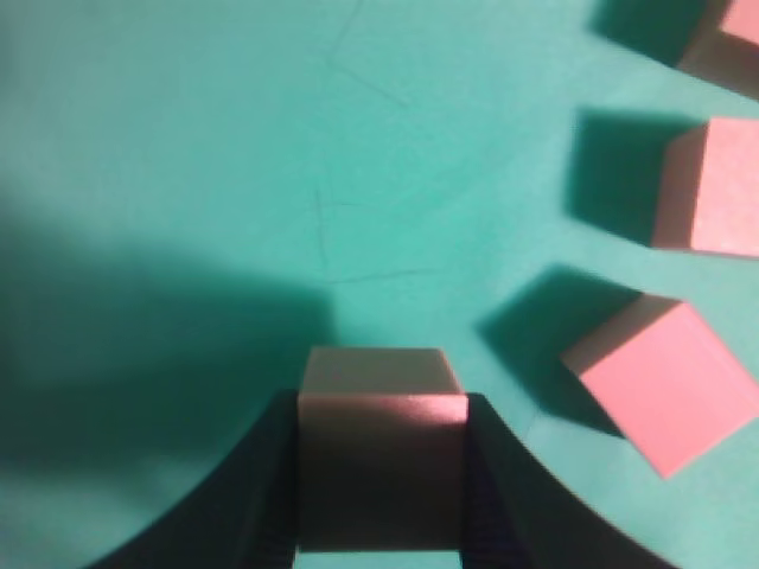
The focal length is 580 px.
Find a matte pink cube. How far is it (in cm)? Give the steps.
Pixel: (665, 378)
Endpoints: (613, 317), (718, 442)
Size in the image = √((718 - 613)² + (442 - 317)²) = 163 px
True size ≈ 3.8 cm
Depth = focal length × true size / size in the image = 580 × 3.8 / 163 = 13.5 cm
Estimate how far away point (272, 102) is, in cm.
17.6
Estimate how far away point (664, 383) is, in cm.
13.3
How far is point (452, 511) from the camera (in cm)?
10.7
